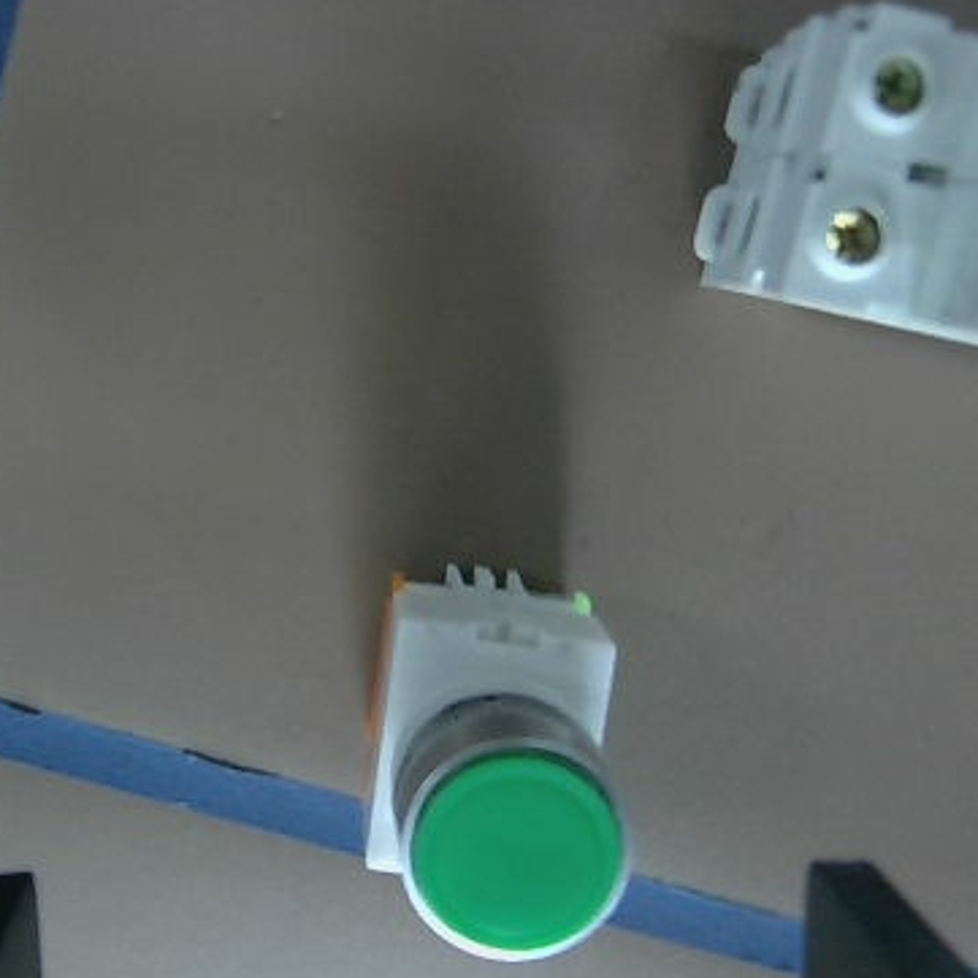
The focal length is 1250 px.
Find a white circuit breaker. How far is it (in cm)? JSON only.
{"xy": [936, 180], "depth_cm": 14.7}
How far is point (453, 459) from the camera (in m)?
0.197
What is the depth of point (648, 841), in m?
0.206
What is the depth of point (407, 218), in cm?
19.1
